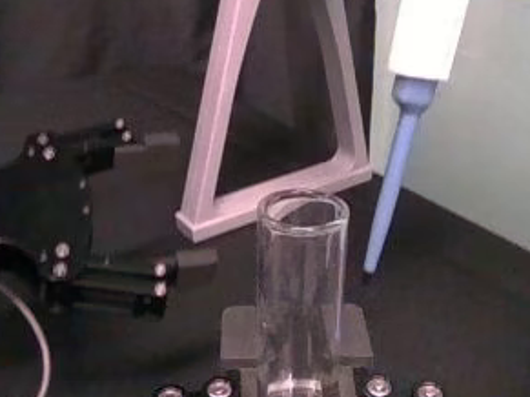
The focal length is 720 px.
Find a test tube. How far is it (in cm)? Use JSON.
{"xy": [305, 330], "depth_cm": 14.1}
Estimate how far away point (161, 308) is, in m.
0.315
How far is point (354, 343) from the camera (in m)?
0.146
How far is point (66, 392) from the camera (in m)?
0.372
